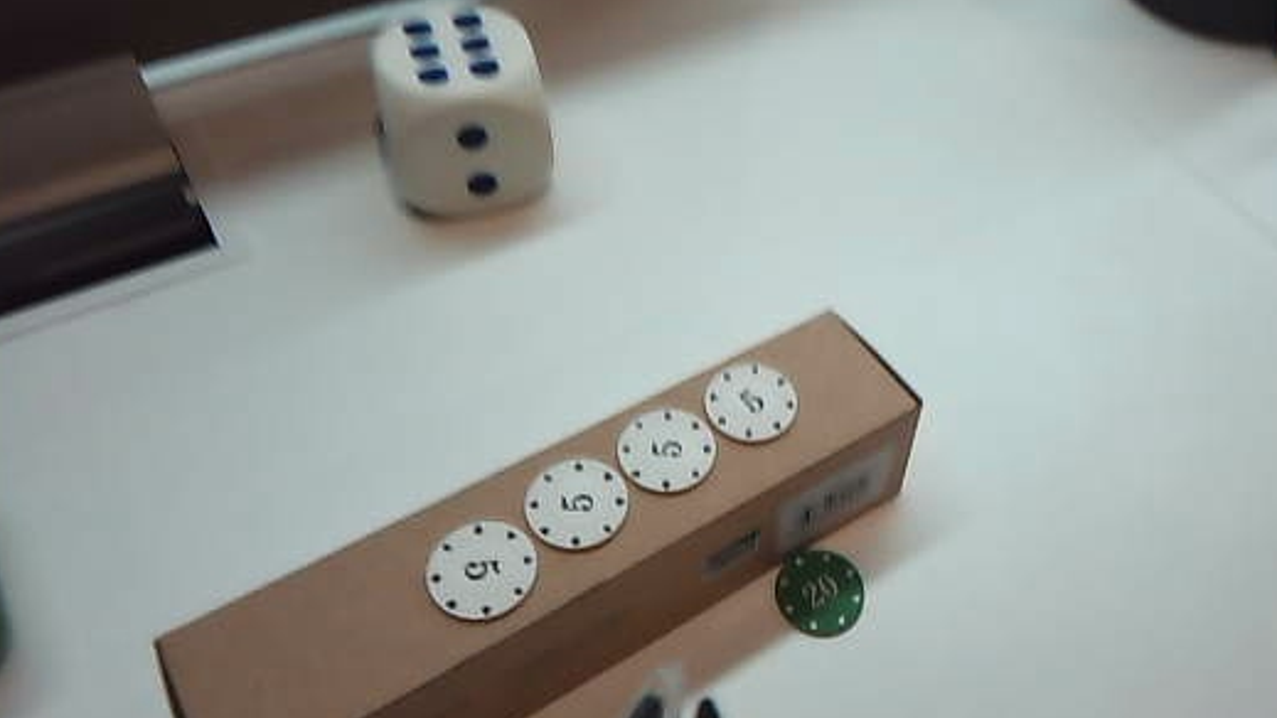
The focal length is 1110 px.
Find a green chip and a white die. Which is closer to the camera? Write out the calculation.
Green chip: at (818, 579), depth ≈ 48.7 cm
White die: at (461, 111), depth ≈ 56.0 cm
Comparison: 48.7 < 56.0
Closer to the camera: green chip
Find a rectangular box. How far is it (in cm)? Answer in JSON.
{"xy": [326, 689], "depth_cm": 37.4}
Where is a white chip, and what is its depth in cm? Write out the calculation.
Pixel: (483, 564)
Edges: (426, 570), (535, 570)
Apparent size = 535 − 426 = 109 px
Physical size ≈ 3.8 cm
Distance = focal length × physical size ÷ apparent size = 1110 × 3.8 ÷ 109 = 38.7 cm
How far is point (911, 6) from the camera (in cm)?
77.7
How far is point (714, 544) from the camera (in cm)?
44.0
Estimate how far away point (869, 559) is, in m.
0.495
